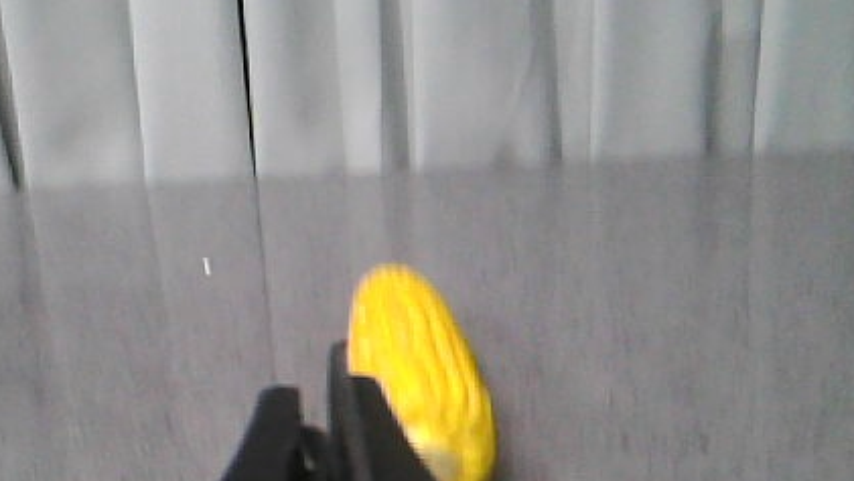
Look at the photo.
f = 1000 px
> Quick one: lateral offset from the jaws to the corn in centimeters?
3 centimetres right
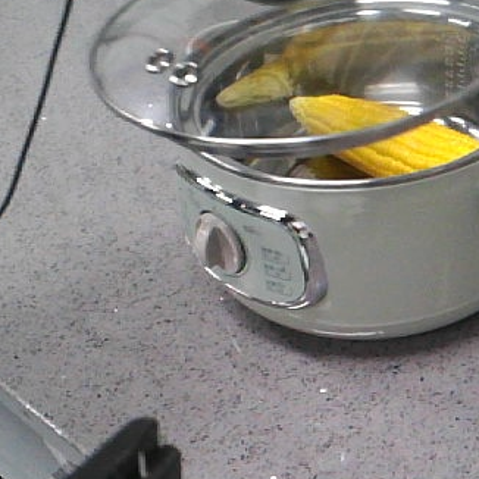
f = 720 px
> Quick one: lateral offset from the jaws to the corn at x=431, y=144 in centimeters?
5 centimetres right
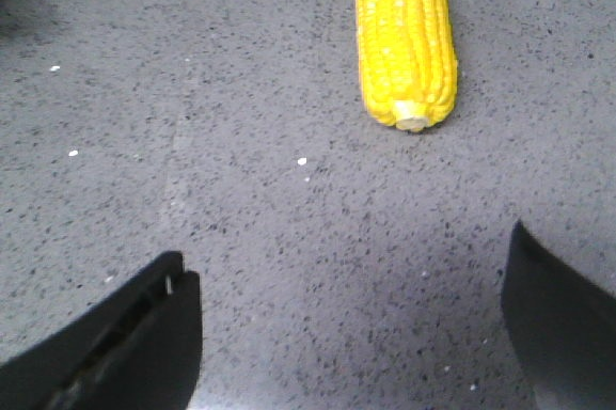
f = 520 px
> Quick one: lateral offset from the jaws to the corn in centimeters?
3 centimetres right
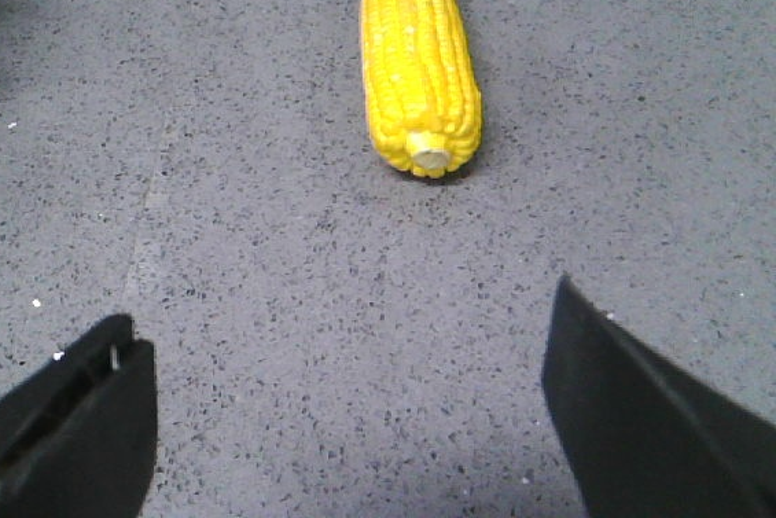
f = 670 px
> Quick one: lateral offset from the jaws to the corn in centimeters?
3 centimetres right
